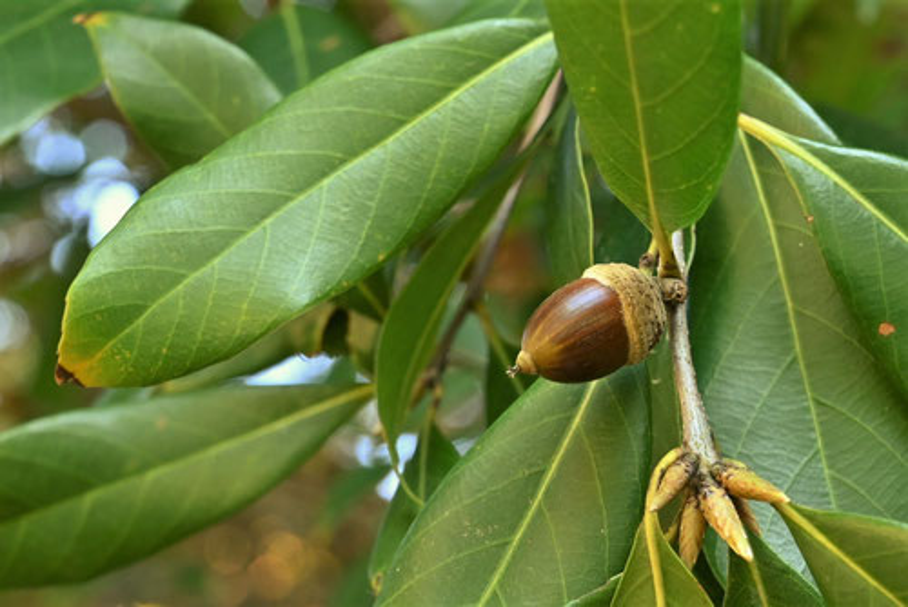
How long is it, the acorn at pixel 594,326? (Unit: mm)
Around 20 mm
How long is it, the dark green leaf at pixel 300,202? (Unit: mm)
Around 76 mm
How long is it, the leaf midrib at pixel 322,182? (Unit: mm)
Around 79 mm
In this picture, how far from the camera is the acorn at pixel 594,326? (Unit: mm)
Around 188 mm
